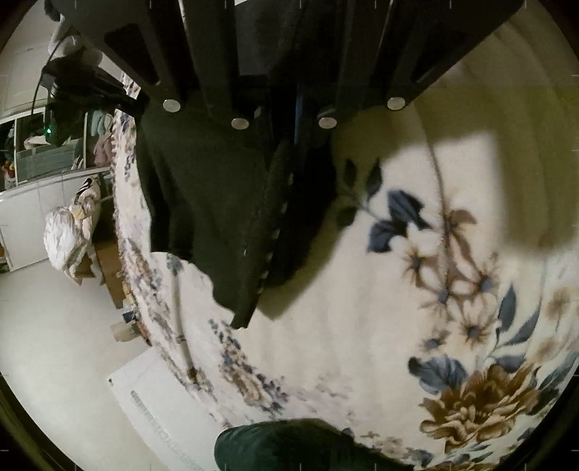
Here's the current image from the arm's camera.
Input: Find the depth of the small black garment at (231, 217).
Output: 20.3 cm
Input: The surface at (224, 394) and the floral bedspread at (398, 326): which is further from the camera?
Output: the surface at (224, 394)
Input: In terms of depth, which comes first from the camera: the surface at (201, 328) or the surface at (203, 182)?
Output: the surface at (203, 182)
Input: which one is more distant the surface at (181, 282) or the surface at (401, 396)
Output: the surface at (181, 282)
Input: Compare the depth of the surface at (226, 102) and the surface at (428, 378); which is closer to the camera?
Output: the surface at (226, 102)
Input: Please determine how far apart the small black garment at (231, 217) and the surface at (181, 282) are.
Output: 23.2 cm
